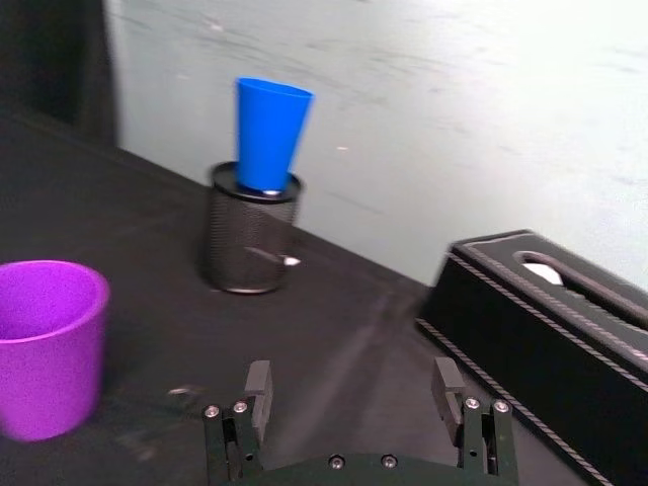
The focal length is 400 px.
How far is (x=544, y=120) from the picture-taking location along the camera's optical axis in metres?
0.553

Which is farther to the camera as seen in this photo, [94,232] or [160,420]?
[94,232]

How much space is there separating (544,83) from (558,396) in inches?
17.39

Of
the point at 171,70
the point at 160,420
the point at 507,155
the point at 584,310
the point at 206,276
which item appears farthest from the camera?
the point at 171,70

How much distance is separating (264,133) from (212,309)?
0.501ft

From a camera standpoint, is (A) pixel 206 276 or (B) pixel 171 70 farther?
(B) pixel 171 70

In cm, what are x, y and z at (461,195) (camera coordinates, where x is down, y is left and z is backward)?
(-7.7, -22.3, -64.4)

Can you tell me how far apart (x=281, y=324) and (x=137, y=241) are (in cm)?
17.7

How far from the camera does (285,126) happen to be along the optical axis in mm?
308

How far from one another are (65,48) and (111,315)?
2.506 feet

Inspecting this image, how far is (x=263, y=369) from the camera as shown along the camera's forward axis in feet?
0.512

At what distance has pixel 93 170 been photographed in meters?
0.512

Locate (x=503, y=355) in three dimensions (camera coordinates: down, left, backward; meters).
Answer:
(0.085, -0.137, -0.302)

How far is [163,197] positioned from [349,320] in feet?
0.936

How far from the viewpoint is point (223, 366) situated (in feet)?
0.942

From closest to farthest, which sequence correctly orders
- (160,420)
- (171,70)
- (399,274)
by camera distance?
1. (160,420)
2. (399,274)
3. (171,70)

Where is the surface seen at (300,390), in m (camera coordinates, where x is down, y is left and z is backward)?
(0.104, 0.016, -0.283)

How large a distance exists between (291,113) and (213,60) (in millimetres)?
587

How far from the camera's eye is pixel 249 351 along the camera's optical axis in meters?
0.305

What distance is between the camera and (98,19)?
837mm

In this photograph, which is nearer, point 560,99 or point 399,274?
point 399,274

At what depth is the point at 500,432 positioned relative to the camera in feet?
0.417

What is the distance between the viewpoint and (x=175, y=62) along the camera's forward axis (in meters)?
0.837
